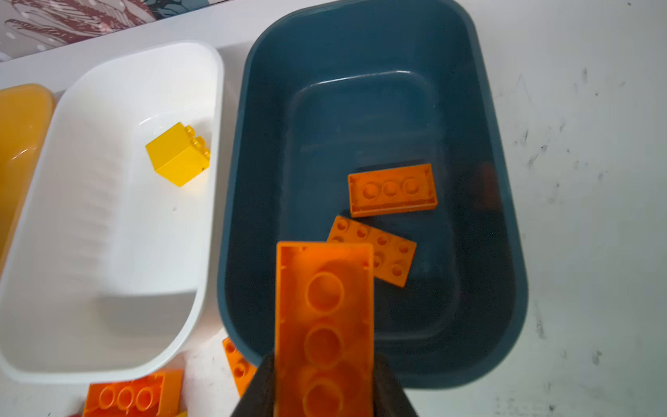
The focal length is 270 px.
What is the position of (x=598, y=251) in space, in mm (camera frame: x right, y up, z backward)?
(180, -27, -189)

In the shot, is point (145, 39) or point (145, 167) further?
point (145, 39)

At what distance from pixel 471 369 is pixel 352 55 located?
0.233 meters

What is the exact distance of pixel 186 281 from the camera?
22.5cm

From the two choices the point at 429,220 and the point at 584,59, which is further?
the point at 584,59

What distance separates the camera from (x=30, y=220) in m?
0.196

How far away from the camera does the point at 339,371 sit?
0.077 metres

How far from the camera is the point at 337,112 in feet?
0.827

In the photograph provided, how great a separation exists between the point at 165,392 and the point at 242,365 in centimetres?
6.1

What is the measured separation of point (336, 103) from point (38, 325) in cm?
28.8

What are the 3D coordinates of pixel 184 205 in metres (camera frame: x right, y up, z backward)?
(-0.142, 0.002, -0.248)

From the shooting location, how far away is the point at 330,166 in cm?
23.6

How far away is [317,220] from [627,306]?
0.212 metres

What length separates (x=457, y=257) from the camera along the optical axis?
193mm

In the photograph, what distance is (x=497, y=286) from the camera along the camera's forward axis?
0.147 m

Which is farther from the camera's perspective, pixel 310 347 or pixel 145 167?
pixel 145 167

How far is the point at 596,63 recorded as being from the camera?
23.2cm

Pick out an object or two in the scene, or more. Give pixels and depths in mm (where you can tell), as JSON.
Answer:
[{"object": "white tray", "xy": [68, 185], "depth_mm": 223}, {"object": "long orange brick", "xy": [323, 309]}]
